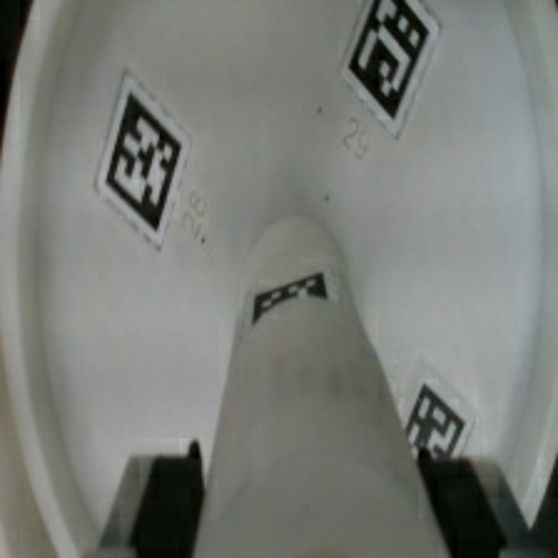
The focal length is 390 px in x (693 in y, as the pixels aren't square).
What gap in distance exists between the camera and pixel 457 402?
6.15 inches

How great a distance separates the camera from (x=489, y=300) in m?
0.150

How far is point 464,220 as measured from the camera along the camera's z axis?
14.5cm

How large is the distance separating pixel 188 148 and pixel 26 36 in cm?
5.1

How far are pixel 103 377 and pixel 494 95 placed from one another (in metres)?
0.154

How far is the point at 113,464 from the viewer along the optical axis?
0.514 feet

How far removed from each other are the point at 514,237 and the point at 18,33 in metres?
0.181

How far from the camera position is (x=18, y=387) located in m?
0.137

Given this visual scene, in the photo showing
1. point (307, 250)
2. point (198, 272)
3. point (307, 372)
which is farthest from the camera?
point (198, 272)

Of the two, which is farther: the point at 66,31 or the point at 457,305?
the point at 457,305

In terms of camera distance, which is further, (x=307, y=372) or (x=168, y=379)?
(x=168, y=379)

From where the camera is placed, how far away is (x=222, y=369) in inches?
5.99

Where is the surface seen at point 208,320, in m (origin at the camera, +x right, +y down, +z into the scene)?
(-0.028, 0.010, 0.149)

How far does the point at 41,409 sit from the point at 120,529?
8.8 cm

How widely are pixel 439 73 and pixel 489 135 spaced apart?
0.022 m

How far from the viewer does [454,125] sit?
140mm

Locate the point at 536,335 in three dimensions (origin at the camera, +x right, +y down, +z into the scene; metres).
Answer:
(0.096, 0.013, 0.149)

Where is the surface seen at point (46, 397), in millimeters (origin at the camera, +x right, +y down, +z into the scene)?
(-88, 26, 146)

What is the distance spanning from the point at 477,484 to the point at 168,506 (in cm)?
6.3

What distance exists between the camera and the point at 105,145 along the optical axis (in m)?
0.138

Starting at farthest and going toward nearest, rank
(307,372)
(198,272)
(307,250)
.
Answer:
(198,272) > (307,250) > (307,372)

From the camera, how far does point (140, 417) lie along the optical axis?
15.4 cm
